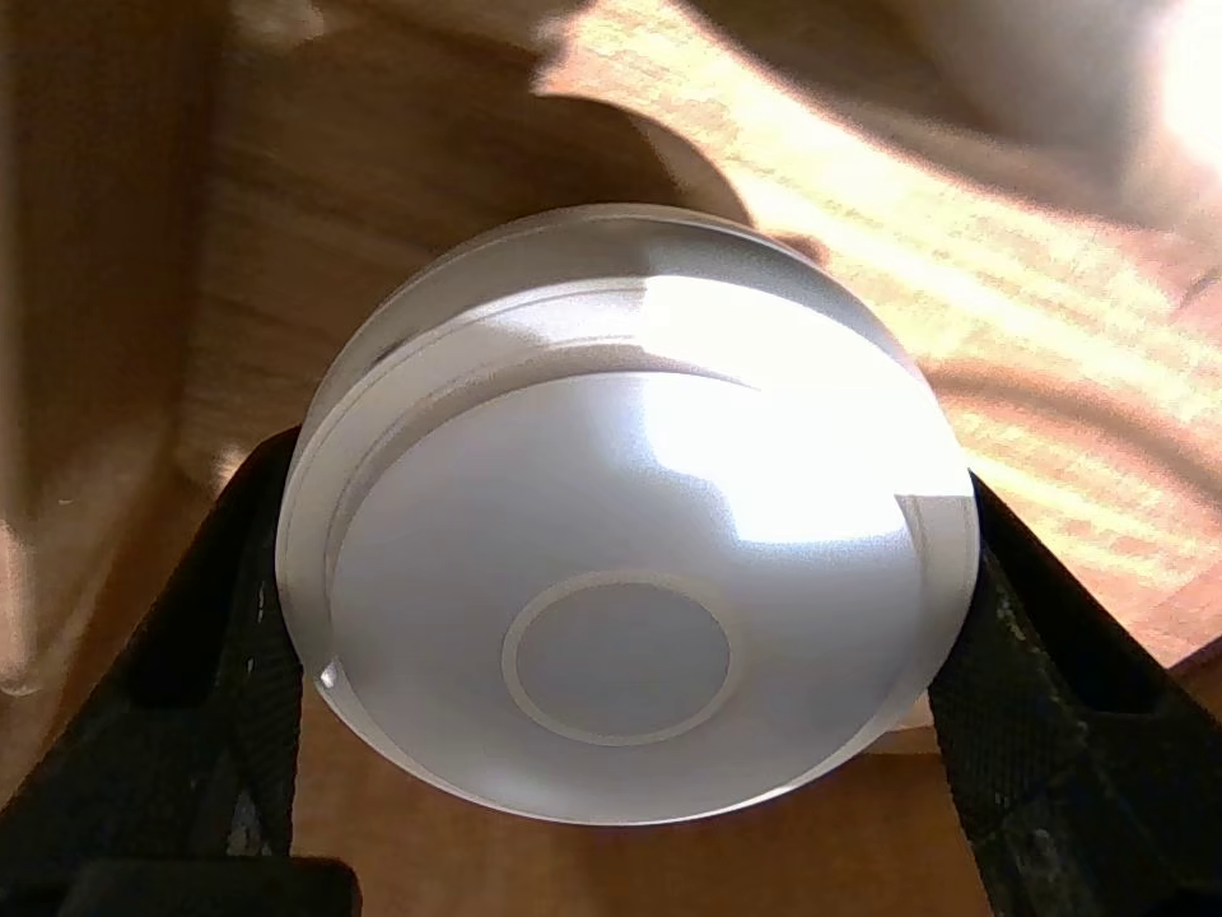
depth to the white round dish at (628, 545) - 8 cm
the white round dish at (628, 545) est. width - 7 cm
